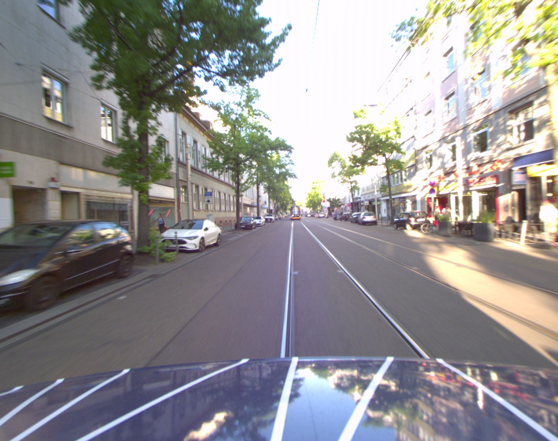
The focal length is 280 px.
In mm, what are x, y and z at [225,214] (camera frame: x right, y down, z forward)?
(-7235, -914, 39836)

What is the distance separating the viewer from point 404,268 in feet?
25.5

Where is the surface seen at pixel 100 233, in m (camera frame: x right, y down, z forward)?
(-4.39, 0.31, 7.26)

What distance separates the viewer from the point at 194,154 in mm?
29076

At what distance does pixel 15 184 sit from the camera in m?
10.3

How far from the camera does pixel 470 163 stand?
2034 centimetres

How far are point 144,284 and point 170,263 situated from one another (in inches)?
95.3

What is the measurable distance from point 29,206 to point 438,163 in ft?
92.8

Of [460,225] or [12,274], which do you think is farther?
[460,225]

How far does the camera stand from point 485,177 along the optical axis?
61.0ft

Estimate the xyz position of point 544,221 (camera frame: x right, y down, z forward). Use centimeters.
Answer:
(1264, 4, 1255)

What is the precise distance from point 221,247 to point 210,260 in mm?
4606

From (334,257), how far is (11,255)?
850cm

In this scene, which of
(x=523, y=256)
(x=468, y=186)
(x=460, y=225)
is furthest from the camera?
(x=468, y=186)

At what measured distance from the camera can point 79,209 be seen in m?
13.1

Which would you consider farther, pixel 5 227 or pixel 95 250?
pixel 5 227

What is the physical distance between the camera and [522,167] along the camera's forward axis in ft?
47.1

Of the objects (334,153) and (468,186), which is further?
(334,153)

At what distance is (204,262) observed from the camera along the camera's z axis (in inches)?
425

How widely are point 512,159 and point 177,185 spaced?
2367 centimetres

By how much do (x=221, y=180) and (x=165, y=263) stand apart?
2831 centimetres

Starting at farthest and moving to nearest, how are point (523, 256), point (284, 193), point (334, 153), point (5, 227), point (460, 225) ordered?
point (284, 193), point (334, 153), point (460, 225), point (5, 227), point (523, 256)

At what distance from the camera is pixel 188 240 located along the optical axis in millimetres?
12113
